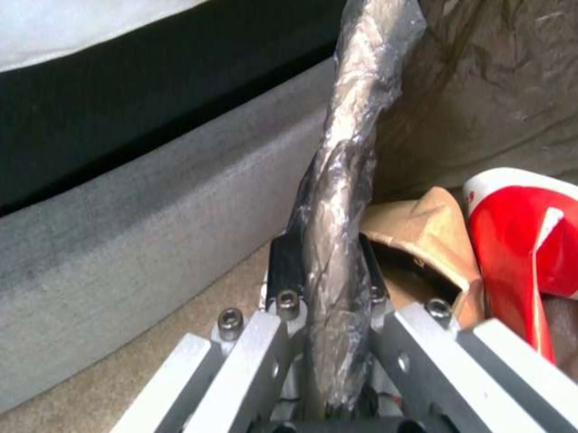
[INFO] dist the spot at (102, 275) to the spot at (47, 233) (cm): 6.4
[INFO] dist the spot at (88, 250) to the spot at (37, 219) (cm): 5.1
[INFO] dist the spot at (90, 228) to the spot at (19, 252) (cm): 6.0
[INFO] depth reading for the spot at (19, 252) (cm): 28.6
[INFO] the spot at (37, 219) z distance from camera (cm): 29.1
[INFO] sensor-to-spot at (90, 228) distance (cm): 31.8
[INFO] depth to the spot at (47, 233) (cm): 29.6
